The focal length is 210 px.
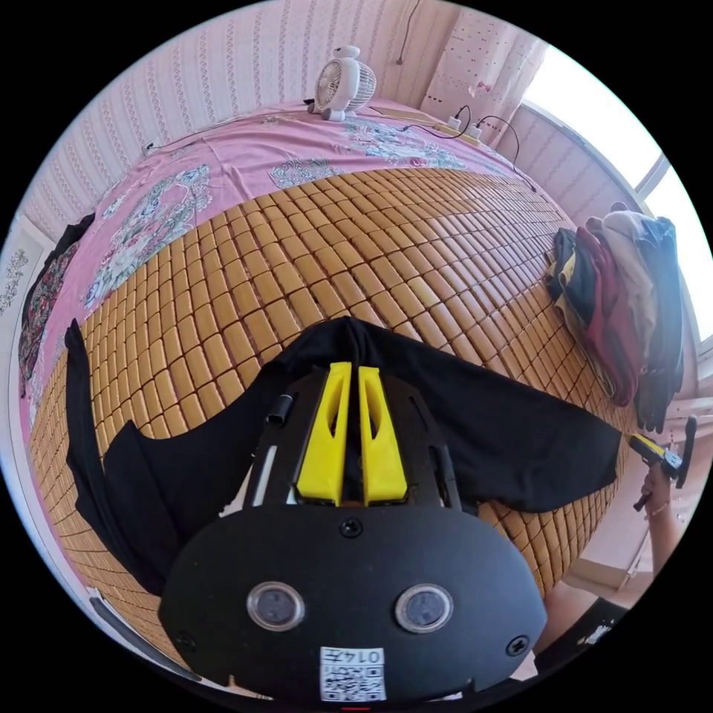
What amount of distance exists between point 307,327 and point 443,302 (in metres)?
0.182

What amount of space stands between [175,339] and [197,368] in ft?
0.207

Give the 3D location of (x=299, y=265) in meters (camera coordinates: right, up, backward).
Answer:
(-0.078, 0.131, -0.255)

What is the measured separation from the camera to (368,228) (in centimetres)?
28.7

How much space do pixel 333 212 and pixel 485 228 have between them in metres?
0.309

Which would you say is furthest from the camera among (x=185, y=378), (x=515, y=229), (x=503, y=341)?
(x=515, y=229)

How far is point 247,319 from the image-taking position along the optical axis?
0.228 m

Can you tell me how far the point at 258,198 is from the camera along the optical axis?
292mm

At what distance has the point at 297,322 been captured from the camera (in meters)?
0.234

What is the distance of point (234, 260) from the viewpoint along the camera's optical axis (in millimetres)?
249

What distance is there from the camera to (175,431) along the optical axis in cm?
18.4

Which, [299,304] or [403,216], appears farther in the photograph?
[403,216]

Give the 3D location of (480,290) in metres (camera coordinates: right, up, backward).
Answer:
(0.190, 0.114, -0.280)

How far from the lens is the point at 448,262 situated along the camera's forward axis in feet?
0.941

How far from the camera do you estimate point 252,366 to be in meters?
0.215

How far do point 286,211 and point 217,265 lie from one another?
146 millimetres

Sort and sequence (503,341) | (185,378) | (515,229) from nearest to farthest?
(185,378) < (503,341) < (515,229)

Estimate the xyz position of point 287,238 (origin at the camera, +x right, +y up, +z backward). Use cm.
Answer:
(-10.5, 18.5, -26.6)

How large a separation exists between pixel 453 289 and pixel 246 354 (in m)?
0.286

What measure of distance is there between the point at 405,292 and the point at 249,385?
0.221 m

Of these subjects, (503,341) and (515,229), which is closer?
(503,341)

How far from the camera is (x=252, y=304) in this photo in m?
0.234

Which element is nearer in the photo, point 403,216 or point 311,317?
point 311,317
